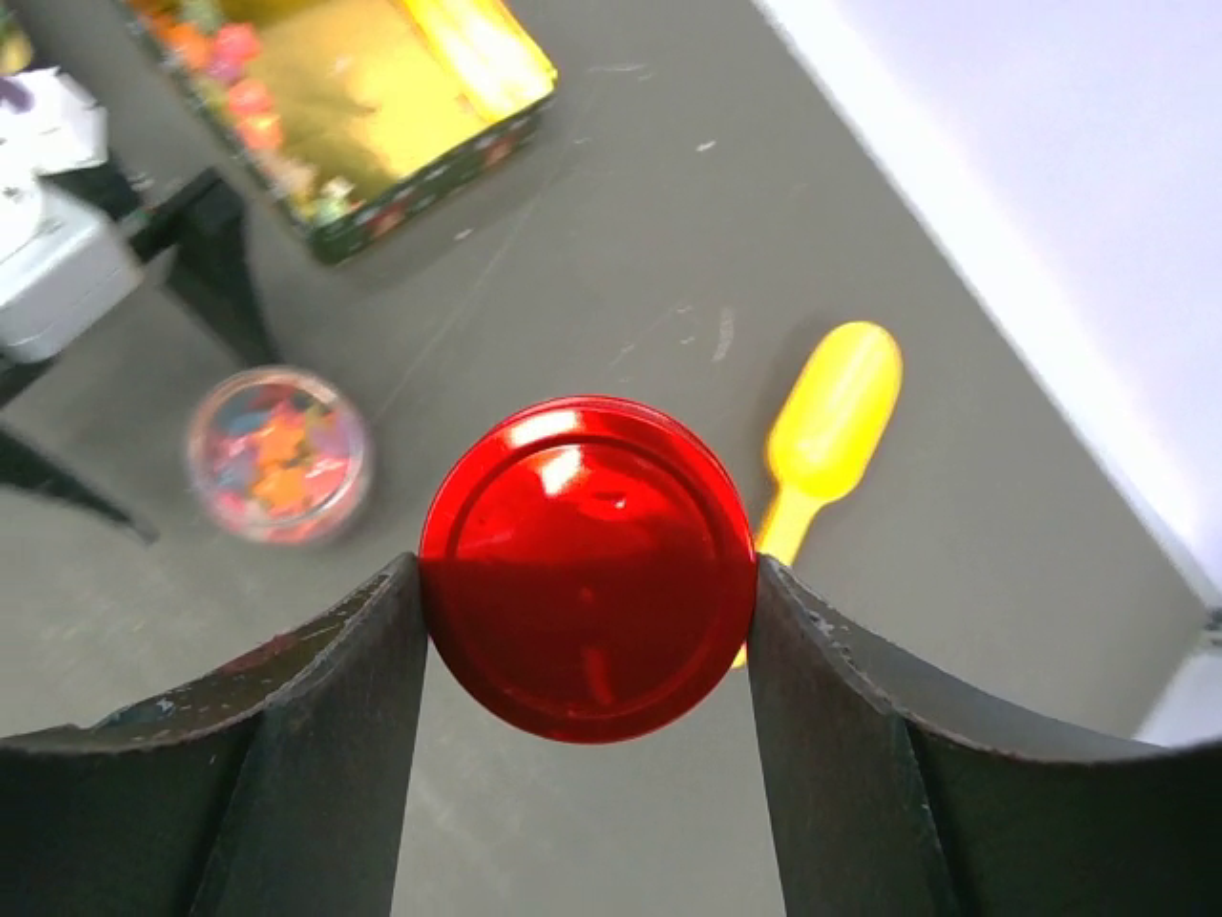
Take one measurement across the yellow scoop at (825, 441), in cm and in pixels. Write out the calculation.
True size ≈ 6.3 cm
Opposite edges: (777, 418), (868, 463)
Size in pixels = √((868 − 777)² + (463 − 418)²) = 102 px
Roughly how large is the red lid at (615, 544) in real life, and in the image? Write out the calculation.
True size ≈ 6.4 cm
Opposite edges: (469, 691), (708, 451)
Size in pixels = √((708 − 469)² + (691 − 451)²) = 339 px
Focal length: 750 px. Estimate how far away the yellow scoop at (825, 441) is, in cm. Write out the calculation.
Depth = focal length × true size ÷ size in pixels = 750 × 6.3 ÷ 102 = 46.3 cm
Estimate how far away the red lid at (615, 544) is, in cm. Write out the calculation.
Depth = focal length × true size ÷ size in pixels = 750 × 6.4 ÷ 339 = 14.2 cm
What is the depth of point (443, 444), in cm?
43.5
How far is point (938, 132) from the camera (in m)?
0.548
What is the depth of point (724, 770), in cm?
45.6
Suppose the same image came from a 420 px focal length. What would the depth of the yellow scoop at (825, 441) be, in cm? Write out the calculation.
Depth = focal length × true size ÷ size in pixels = 420 × 6.3 ÷ 102 = 25.9 cm
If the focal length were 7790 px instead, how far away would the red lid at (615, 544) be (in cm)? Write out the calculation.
Depth = focal length × true size ÷ size in pixels = 7790 × 6.4 ÷ 339 = 147.1 cm
